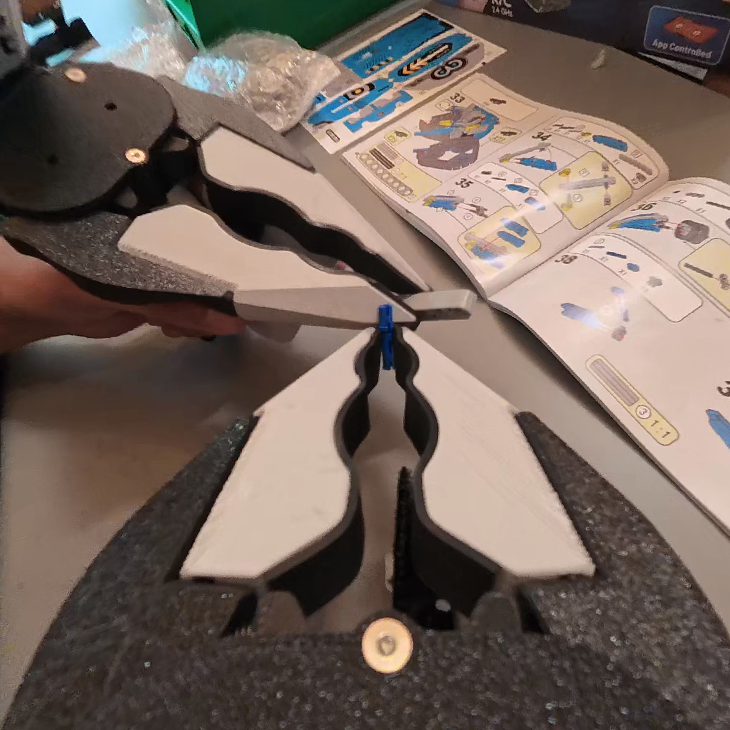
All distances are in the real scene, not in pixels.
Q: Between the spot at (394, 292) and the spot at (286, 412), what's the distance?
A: My estimate is 8.4 cm.
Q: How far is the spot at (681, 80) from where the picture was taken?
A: The depth is 27.2 cm.
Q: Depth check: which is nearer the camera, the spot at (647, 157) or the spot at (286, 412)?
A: the spot at (286, 412)
